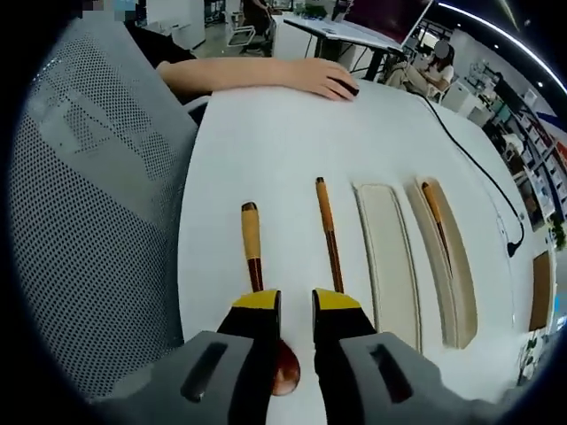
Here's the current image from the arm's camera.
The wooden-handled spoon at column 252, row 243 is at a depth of 15.8cm.
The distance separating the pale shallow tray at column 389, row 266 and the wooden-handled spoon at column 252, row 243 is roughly 13.5cm.
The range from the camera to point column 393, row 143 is 26.1cm.
